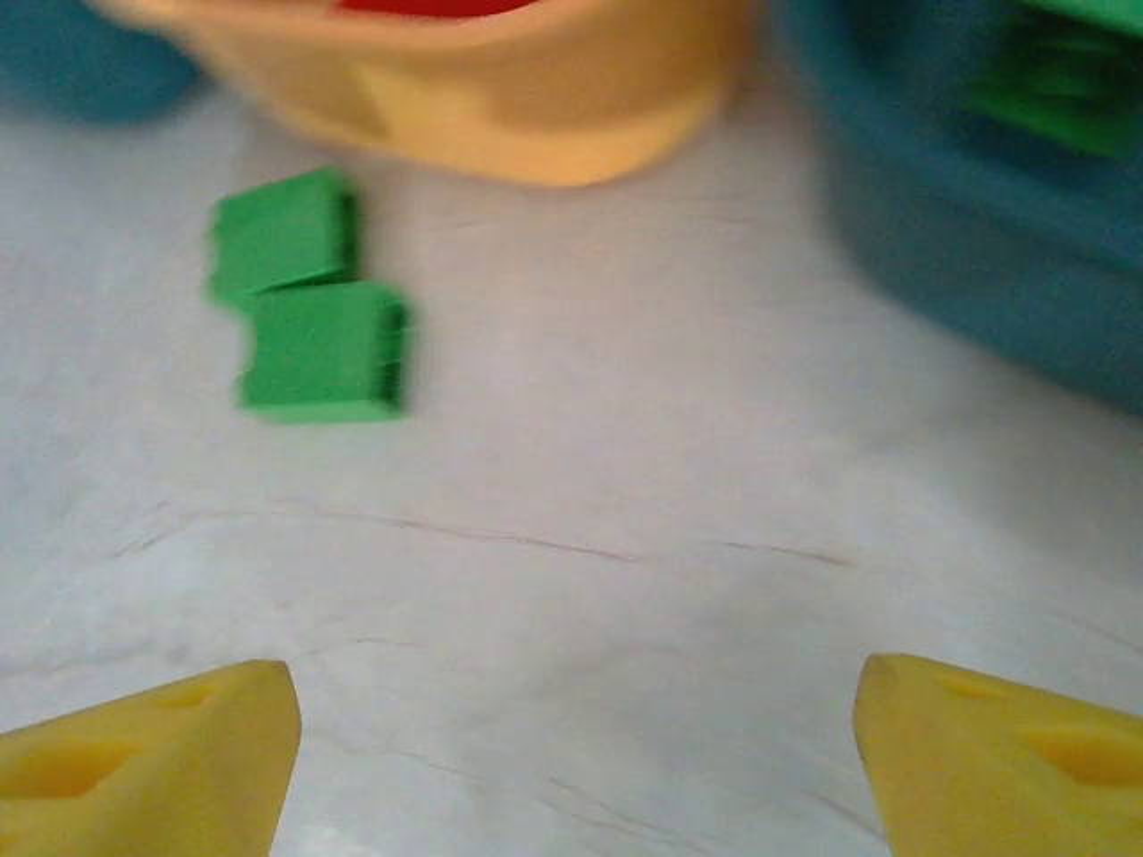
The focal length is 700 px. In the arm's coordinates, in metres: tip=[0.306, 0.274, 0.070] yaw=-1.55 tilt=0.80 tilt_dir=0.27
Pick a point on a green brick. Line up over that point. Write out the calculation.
Green brick: at (327, 365)
Going straight down, the gripper lands at: (642, 679)
Offset right in the image ≈ -0.071 m
Offset up in the image ≈ 0.072 m
Image right, in the arm's axes = (cos(yaw), sin(yaw)) = (cos(-1.55), sin(-1.55)) = (0.021, -1.000)
Image up, in the arm's axes = (-sin(yaw), cos(yaw)) = (1.000, 0.021)
Move = offset right × image right + offset up × image up = -0.071 × (0.021, -1.000) + 0.072 × (1.000, 0.021) = (0.071, 0.073) m
Target = tip + move = (0.306, 0.274) + (0.071, 0.073) = (0.377, 0.347) m
Distance to move = √(0.071² + 0.073²) = 0.102 m
Lined up before the move (within 0.02 m)? 0.102 ≥ 0.02, so no
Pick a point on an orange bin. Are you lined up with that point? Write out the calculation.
Orange bin: at (554, 90)
Going straight down, the gripper lands at: (642, 679)
Offset right in the image ≈ -0.004 m
Offset up in the image ≈ 0.107 m
Image right, in the arm's axes = (cos(yaw), sin(yaw)) = (cos(-1.55), sin(-1.55)) = (0.021, -1.000)
Image up, in the arm's axes = (-sin(yaw), cos(yaw)) = (1.000, 0.021)
Move = offset right × image right + offset up × image up = -0.004 × (0.021, -1.000) + 0.107 × (1.000, 0.021) = (0.107, 0.006) m
Target = tip + move = (0.306, 0.274) + (0.107, 0.006) = (0.413, 0.280) m
Distance to move = √(0.107² + 0.006²) = 0.107 m
Lined up (within 0.02 m)? 0.107 ≥ 0.02, so no
